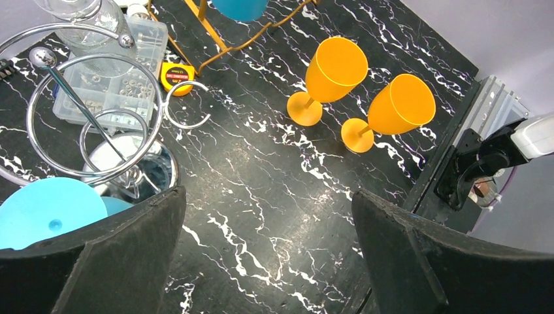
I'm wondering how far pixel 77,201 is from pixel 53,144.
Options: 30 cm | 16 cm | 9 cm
30 cm
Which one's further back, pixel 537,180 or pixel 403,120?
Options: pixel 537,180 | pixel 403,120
pixel 537,180
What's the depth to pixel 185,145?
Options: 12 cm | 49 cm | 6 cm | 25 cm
49 cm
